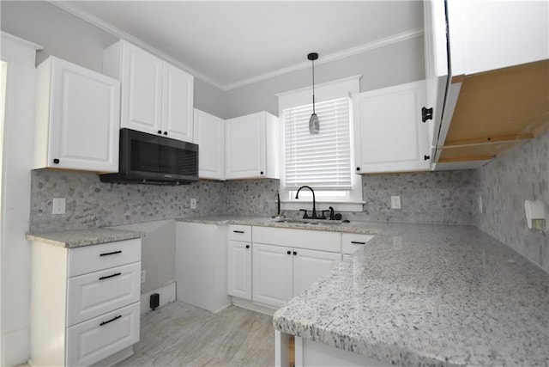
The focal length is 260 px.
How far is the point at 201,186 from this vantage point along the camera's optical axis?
3.22m

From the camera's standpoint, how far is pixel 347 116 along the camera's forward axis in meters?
2.74

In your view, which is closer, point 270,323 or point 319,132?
point 270,323

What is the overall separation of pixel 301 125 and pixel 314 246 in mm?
1472

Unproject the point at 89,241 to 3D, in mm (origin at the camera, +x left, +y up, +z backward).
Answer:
(1141, -360, -1589)

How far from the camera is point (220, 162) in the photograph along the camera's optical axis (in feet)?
10.1

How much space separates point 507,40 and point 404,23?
2.33 meters

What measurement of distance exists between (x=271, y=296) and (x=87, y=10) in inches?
114

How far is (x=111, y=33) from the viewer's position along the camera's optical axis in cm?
232

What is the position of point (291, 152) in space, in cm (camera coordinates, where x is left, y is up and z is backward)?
(-20, 37, -307)

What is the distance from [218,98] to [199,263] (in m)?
2.19

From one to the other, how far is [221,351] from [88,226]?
4.76 ft

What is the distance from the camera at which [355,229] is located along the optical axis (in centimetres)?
203

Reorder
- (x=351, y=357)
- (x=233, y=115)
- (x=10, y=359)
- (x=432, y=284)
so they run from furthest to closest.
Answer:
(x=233, y=115)
(x=10, y=359)
(x=432, y=284)
(x=351, y=357)

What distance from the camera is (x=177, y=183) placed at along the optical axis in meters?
2.60

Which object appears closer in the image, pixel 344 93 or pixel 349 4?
pixel 349 4

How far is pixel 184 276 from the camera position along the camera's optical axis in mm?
2746

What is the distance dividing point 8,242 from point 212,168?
67.9 inches

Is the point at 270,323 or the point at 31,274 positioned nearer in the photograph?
the point at 31,274

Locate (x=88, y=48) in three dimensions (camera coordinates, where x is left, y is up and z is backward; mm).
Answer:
(1558, 1130, -2160)

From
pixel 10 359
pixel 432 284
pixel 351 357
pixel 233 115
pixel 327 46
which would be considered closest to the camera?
pixel 351 357

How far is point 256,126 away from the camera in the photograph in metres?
2.96

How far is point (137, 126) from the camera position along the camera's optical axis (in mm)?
2137
